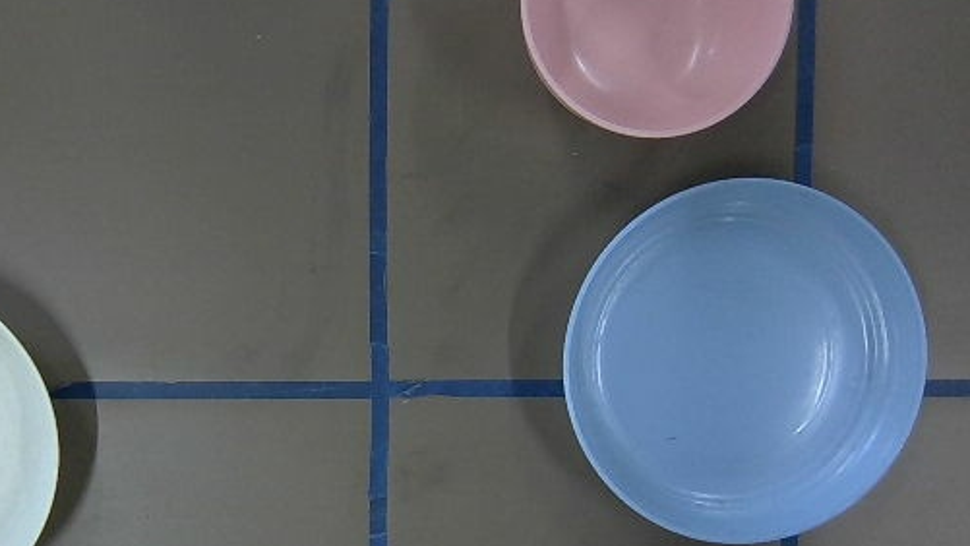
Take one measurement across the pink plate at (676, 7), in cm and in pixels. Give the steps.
True size ~ 13.5 cm
Edge pixels: (521, 7), (792, 7)
Size in pixels = 792 - 521 = 271 px
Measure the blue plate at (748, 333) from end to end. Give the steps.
True size ~ 19.8 cm
Edge pixels: (615, 491), (875, 231)
Size in pixels = sqrt((875 - 615)**2 + (491 - 231)**2) = 368 px
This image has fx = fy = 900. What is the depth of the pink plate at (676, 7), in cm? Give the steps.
Distance from the camera = focal length * true size / size in pixels = 900 * 13.5 / 271 = 44.8 cm
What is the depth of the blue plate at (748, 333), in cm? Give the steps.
Distance from the camera = focal length * true size / size in pixels = 900 * 19.8 / 368 = 48.4 cm
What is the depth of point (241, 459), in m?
0.52
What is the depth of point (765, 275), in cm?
50.7
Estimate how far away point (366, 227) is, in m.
0.51
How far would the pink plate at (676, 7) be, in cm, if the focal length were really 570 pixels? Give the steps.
Distance from the camera = focal length * true size / size in pixels = 570 * 13.5 / 271 = 28.4 cm
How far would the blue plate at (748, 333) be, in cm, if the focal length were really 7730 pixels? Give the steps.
Distance from the camera = focal length * true size / size in pixels = 7730 * 19.8 / 368 = 415.9 cm
